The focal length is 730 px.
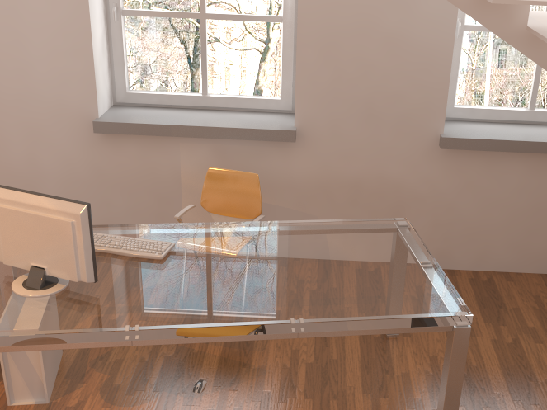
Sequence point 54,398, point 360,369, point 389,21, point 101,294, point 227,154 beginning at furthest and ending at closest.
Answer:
1. point 227,154
2. point 389,21
3. point 360,369
4. point 54,398
5. point 101,294

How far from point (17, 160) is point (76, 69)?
0.79 meters

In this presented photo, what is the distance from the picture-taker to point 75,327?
3011mm

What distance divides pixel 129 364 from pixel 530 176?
288 cm

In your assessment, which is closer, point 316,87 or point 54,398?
point 54,398

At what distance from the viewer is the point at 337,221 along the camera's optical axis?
13.4ft

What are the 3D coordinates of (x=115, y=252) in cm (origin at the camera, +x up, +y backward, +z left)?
(-24, -364, 77)

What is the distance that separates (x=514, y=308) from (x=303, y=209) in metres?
1.57

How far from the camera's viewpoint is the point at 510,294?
4862 millimetres

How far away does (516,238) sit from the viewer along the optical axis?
5.08m

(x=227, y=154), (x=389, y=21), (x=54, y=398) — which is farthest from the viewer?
(x=227, y=154)

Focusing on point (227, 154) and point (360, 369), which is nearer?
point (360, 369)

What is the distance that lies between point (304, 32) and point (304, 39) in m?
0.04

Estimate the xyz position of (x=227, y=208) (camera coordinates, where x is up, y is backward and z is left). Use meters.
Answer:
(-0.02, -4.63, 0.29)

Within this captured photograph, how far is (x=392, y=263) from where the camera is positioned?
11.8ft

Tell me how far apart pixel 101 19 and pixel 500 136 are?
9.02 feet

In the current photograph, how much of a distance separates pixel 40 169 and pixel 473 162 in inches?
117

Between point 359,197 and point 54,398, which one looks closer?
point 54,398

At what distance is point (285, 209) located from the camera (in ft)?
16.8

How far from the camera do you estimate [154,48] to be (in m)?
6.90

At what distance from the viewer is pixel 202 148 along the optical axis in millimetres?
5002

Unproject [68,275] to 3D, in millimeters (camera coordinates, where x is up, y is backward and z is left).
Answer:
(-314, -3260, 898)

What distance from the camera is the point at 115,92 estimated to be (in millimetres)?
5268
